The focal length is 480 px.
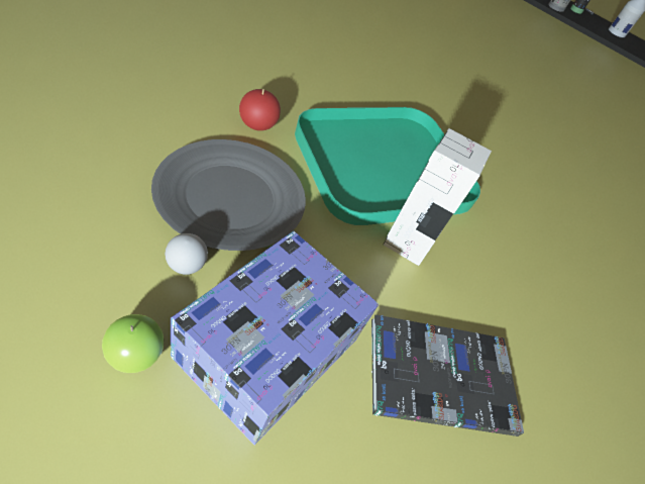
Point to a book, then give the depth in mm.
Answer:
(442, 377), 660 mm

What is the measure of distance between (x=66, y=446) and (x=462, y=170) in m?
0.574

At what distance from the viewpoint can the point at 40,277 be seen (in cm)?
62.4

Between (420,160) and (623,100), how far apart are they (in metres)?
0.824

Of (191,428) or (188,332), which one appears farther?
(191,428)

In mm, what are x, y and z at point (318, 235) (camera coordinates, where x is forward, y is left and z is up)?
(784, 7, 10)

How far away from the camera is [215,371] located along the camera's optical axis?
0.520 m

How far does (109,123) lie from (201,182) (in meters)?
0.201

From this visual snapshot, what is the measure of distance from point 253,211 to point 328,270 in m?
0.216

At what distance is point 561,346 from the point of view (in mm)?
766

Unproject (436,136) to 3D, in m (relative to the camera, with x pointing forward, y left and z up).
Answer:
(1.023, -0.242, 0.223)

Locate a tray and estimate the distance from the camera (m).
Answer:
[369,159], 0.935 m

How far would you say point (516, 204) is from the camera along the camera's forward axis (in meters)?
0.964

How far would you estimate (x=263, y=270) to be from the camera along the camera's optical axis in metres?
0.594

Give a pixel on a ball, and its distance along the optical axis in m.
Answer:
[186, 254], 0.640 m

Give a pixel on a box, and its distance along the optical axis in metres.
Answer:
[436,195], 0.693 metres

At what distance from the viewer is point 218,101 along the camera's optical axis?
93.6 cm

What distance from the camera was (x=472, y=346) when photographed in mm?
705

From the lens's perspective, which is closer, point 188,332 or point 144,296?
point 188,332

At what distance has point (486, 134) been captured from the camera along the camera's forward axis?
3.596 ft
